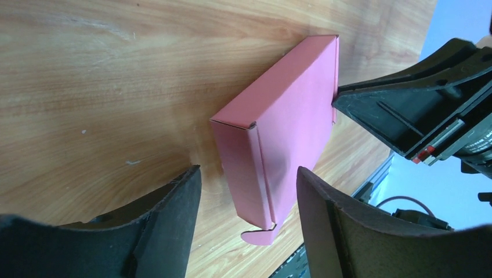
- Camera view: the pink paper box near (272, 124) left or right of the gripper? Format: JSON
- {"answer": "right"}
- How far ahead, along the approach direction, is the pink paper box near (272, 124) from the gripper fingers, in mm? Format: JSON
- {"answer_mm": 9}
